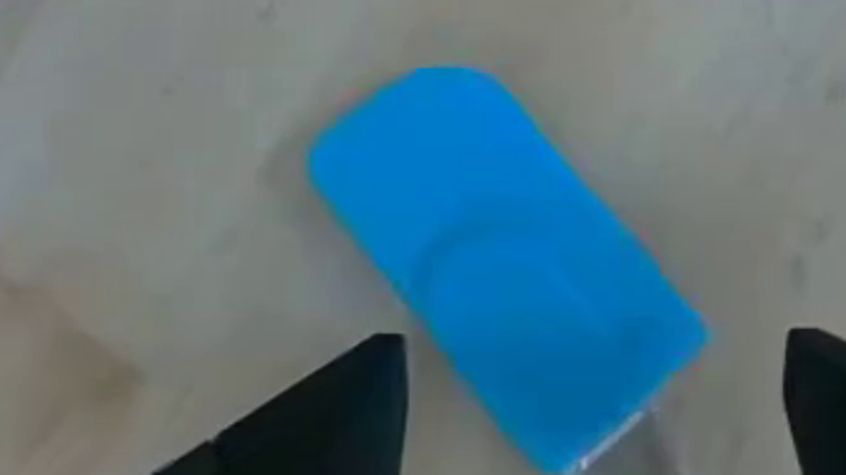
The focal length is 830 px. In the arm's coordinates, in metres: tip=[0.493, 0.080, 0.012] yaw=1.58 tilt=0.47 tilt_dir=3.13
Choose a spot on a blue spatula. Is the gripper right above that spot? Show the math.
Blue spatula: at (498, 301)
Going straight down, the gripper lands at: (606, 373)
Offset right in the image: about -0.016 m
Offset up in the image: about 0.010 m
Image right, in the arm's axes = (cos(yaw), sin(yaw)) = (cos(1.58), sin(1.58)) = (-0.009, 1.000)
Image up, in the arm's axes = (-sin(yaw), cos(yaw)) = (-1.000, -0.009)
Move = offset right * image right + offset up * image up = -0.016 * (-0.009, 1.000) + 0.010 * (-1.000, -0.009) = (-0.010, -0.016) m
Goal = tip + move = (0.493, 0.080) + (-0.010, -0.016) = (0.483, 0.064) m
Distance to move = sqrt((-0.010)^2 + (-0.016)^2) = 0.019 m
Lined up (within 0.02 m)? 0.019 < 0.02, so yes
